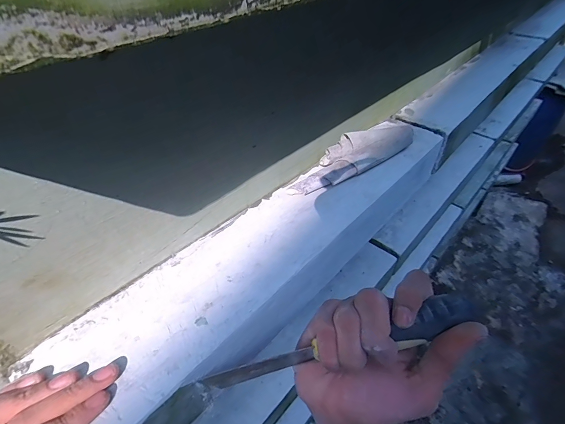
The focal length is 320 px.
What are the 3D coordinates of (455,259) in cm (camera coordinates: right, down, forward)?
(107.4, 29.3, 198.0)

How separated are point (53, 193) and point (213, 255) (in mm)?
138

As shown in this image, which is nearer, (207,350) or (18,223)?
(18,223)

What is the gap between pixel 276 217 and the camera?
33.5 centimetres

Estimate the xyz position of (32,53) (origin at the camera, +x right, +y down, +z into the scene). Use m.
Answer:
(-0.063, -0.040, 0.081)

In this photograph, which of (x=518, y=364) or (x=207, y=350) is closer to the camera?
(x=207, y=350)

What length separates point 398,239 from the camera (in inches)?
27.20

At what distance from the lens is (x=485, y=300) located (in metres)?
1.78

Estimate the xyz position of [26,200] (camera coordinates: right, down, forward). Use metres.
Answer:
(-0.146, -0.006, 0.182)

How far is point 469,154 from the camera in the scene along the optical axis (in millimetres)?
899

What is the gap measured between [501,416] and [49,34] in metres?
1.87

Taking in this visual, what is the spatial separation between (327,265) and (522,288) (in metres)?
1.99

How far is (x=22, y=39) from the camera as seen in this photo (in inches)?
3.07

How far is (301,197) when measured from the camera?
1.173 ft

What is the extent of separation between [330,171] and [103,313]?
9.91 inches

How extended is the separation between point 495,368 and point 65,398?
181.9 centimetres

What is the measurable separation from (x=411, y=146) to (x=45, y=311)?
0.42 metres

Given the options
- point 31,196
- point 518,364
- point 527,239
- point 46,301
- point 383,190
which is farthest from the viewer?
point 527,239

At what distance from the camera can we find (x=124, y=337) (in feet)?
0.78

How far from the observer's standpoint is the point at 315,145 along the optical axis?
38.6cm

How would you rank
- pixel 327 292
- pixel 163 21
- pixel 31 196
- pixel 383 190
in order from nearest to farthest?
pixel 163 21 → pixel 31 196 → pixel 383 190 → pixel 327 292

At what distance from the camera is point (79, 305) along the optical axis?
241 millimetres

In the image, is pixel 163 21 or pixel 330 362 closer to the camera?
pixel 163 21
